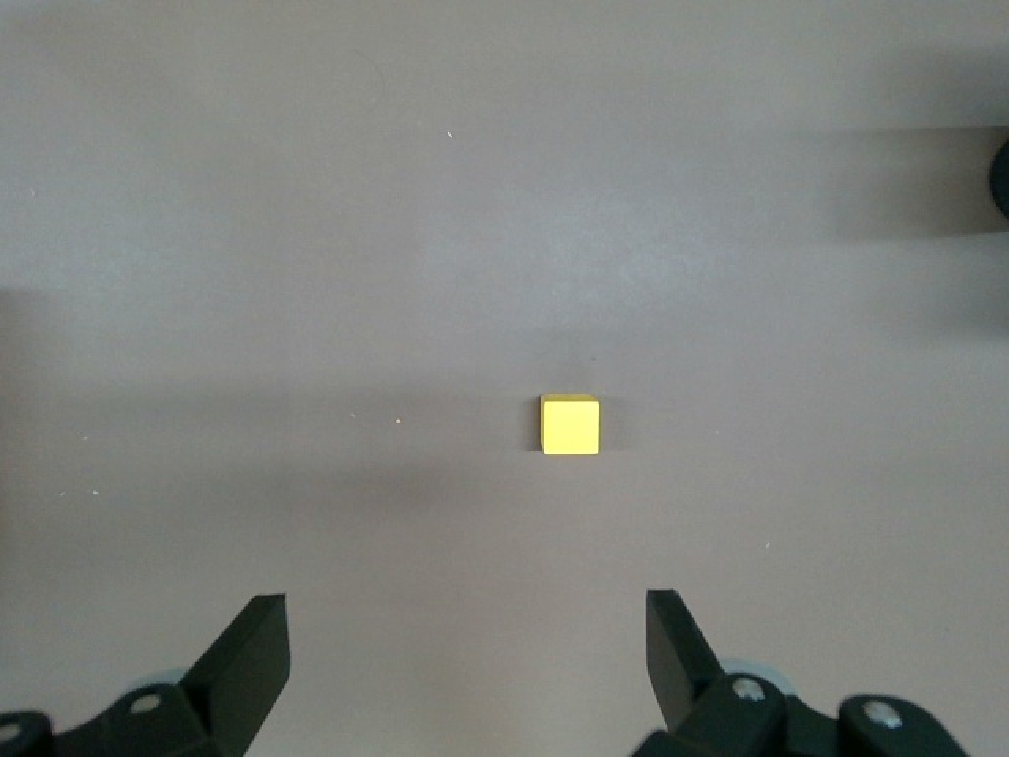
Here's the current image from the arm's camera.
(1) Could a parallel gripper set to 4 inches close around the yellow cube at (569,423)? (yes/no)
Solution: Yes
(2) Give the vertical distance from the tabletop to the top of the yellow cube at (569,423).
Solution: 2.0 inches
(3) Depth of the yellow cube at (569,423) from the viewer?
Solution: 21.7 inches
